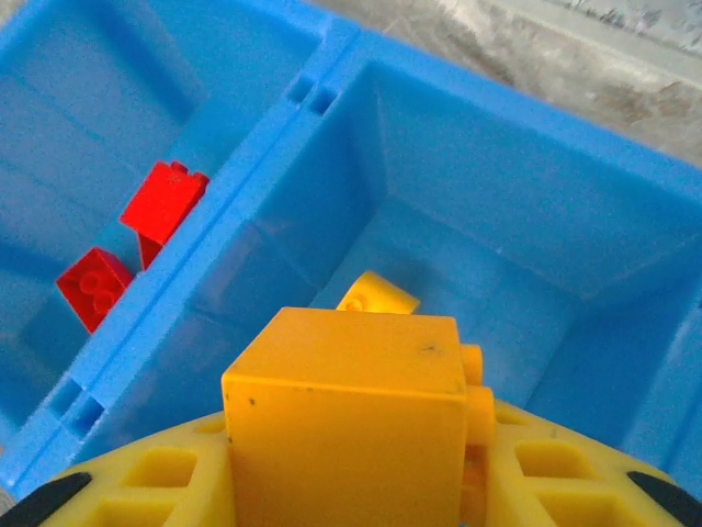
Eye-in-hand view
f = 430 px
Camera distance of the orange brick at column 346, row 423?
It's 66 mm away.
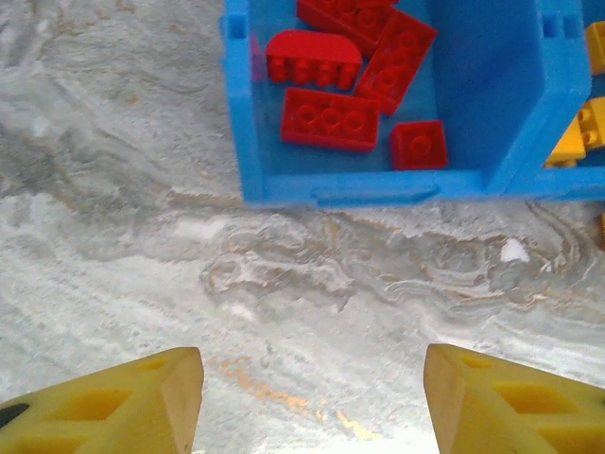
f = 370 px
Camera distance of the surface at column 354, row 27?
It's 258 mm away.
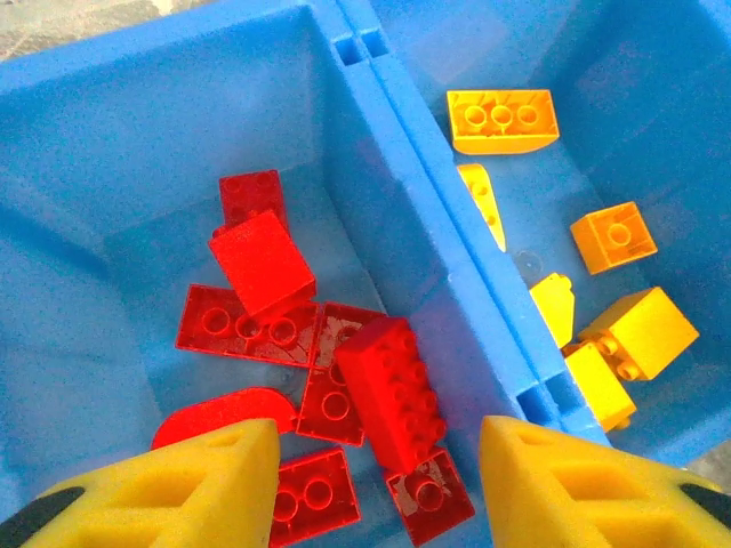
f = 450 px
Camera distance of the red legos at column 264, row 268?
It's 191 mm away.
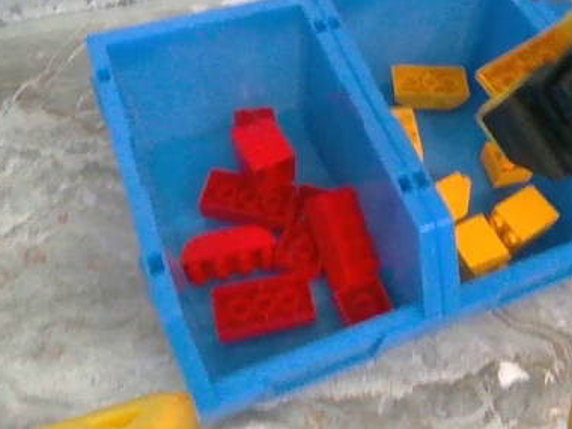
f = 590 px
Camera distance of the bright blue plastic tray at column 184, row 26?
It's 396 mm away.
